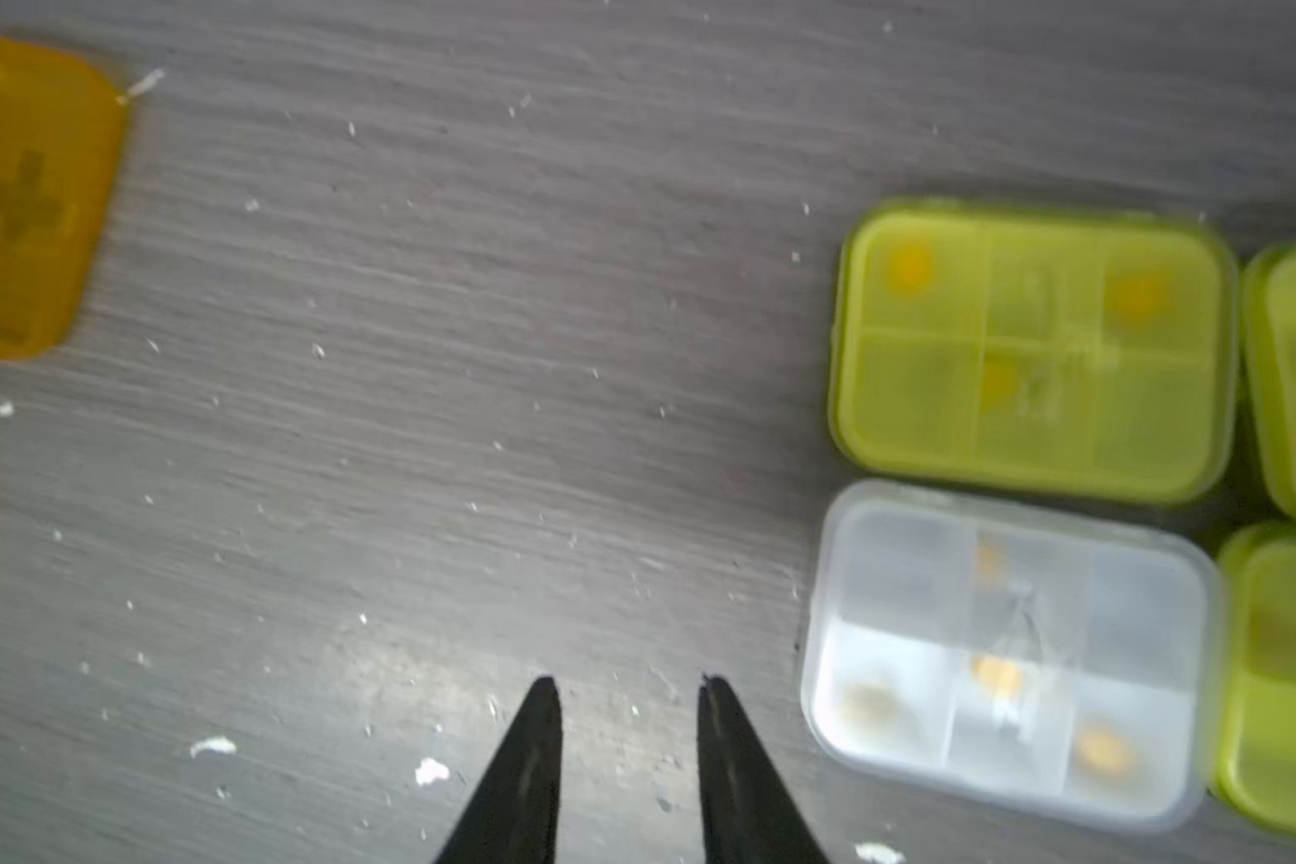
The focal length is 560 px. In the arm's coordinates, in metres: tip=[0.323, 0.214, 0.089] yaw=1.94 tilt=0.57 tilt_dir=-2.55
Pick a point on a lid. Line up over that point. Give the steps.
Lid: at (1012, 635)
Spot straight below the gripper: (684, 588)
Error right in the image: about 0.084 m
Error up in the image: about -0.002 m
Image right, in the arm's axes = (cos(yaw), sin(yaw)) = (cos(1.94), sin(1.94)) = (-0.361, 0.933)
Image up, in the arm's axes = (-sin(yaw), cos(yaw)) = (-0.933, -0.361)
Move = error right * image right + error up * image up = 0.084 * (-0.361, 0.933) + (-0.002) * (-0.933, -0.361) = (-0.028, 0.079) m
Target = tip + move = (0.323, 0.214) + (-0.028, 0.079) = (0.295, 0.293) m
Distance to move = sqrt((-0.028)^2 + 0.079^2) = 0.084 m
Lined up before the move (within 0.02 m)? 0.084 >= 0.02, so no
